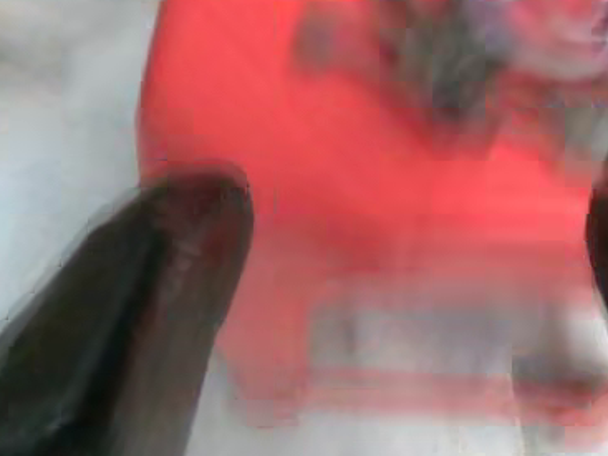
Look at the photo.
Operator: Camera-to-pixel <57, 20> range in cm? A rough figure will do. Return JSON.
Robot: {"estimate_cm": 80}
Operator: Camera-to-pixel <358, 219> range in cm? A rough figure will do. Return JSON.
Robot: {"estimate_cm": 19}
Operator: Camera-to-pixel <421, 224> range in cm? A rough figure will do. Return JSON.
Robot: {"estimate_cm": 19}
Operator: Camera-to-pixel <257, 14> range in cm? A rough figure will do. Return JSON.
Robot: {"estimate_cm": 22}
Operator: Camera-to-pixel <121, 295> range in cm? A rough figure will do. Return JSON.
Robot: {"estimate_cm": 7}
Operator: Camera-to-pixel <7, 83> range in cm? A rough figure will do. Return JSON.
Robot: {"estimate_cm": 79}
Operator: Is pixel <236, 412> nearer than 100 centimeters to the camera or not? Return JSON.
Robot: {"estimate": true}
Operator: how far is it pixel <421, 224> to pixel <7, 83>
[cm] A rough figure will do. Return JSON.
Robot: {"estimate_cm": 72}
